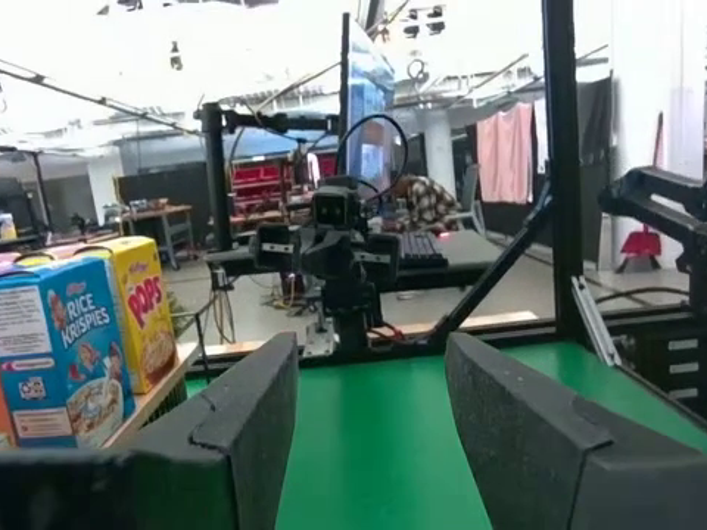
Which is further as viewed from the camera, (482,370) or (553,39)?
(553,39)

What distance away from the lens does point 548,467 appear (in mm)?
66

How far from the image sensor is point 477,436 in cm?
8.9

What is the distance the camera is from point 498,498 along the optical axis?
0.267ft

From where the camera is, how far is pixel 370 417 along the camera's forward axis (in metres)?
0.608

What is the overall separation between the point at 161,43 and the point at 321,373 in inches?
198.15

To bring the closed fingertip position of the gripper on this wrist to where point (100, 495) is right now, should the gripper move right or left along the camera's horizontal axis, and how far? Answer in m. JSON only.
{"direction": "left", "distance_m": 0.024}

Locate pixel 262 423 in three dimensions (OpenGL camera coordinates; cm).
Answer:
(-1.4, -2.4, -7.3)

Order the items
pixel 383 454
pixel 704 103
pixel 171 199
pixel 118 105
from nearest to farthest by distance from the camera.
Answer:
pixel 383 454 → pixel 704 103 → pixel 118 105 → pixel 171 199

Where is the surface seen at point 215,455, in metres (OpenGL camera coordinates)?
(-0.017, -0.023, -0.056)

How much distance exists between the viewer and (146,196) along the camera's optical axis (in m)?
5.143

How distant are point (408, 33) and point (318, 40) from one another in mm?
938

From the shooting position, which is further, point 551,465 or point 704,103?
point 704,103

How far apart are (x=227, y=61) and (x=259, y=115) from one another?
13.311ft

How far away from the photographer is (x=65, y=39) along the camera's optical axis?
14.535ft

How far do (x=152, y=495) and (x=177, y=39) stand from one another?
5.568 meters

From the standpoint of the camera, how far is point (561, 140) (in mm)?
743

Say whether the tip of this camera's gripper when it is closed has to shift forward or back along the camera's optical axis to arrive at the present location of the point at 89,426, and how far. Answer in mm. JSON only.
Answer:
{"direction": "forward", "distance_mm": 188}

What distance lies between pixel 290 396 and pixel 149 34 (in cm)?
554.7

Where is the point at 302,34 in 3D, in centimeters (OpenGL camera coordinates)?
(-52.5, 235.9, -486.3)

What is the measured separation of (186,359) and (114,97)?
5.206 metres

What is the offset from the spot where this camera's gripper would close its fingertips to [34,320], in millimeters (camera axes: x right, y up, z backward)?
(-194, -13, -162)

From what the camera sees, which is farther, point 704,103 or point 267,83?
point 267,83

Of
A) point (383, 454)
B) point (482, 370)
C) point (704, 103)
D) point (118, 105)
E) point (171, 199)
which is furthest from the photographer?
point (171, 199)

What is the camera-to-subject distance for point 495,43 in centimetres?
510.4

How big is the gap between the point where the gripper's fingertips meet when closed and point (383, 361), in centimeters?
69.5

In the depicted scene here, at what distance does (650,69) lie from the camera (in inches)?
161.02
